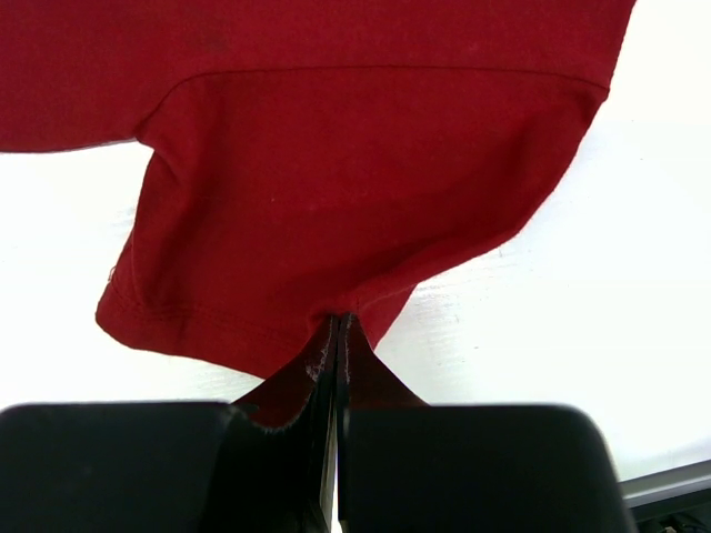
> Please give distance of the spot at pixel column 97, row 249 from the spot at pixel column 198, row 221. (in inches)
About 2.0 in apart.
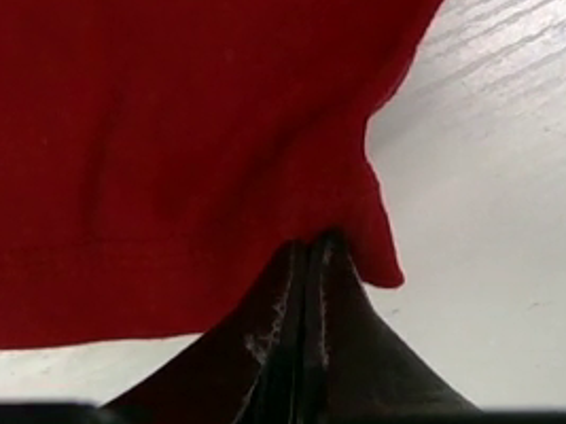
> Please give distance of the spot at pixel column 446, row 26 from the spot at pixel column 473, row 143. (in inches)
About 1.1 in apart.
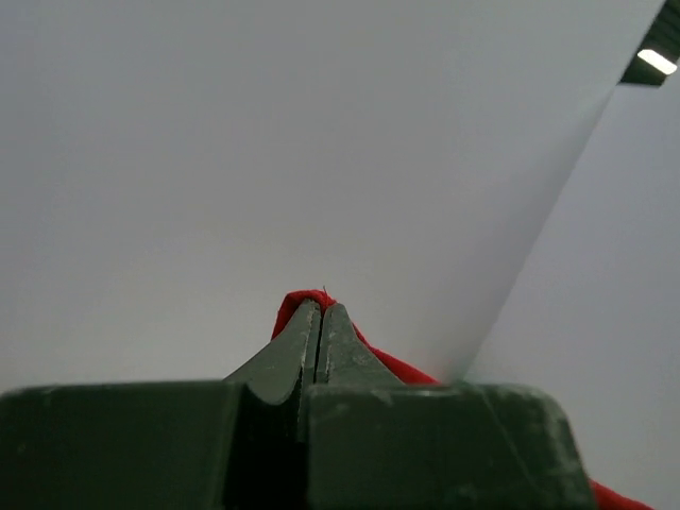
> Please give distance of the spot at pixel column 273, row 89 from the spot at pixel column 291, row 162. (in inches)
About 5.0 in apart.
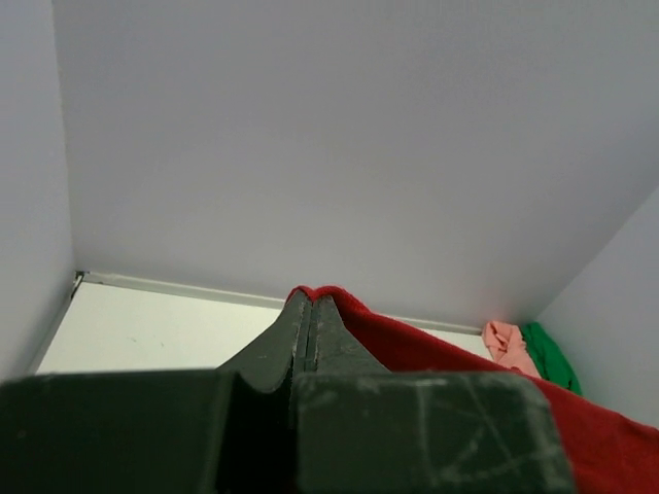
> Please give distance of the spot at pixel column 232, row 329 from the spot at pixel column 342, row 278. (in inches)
About 10.9 in apart.
